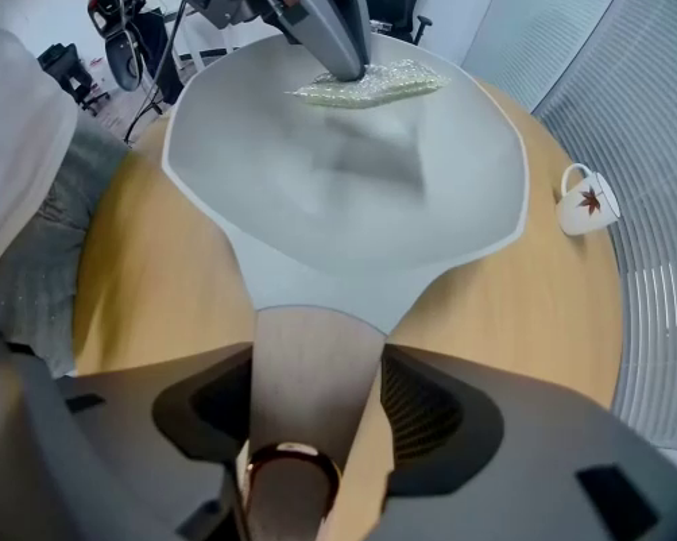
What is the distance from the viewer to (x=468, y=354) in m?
0.186

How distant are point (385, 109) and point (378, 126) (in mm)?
26

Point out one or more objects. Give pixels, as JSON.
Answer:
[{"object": "pan handle", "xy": [308, 416]}]

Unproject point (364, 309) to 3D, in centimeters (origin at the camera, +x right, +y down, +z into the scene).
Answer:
(1.1, 1.6, 8.3)

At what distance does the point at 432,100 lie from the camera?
185 mm

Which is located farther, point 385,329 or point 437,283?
point 437,283

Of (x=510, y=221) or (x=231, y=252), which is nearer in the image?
(x=510, y=221)

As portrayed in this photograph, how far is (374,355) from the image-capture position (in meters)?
0.098

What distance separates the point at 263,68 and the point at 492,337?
0.396 m

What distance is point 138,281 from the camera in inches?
6.54

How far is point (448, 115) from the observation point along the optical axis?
180 mm

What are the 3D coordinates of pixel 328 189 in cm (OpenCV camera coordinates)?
(-1.0, -8.2, 19.6)

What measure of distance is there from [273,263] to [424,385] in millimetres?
74

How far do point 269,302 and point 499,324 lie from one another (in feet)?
0.788

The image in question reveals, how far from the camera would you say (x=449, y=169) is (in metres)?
0.187

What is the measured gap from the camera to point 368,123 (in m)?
0.213

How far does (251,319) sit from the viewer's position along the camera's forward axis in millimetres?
171

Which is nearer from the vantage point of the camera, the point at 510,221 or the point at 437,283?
the point at 510,221
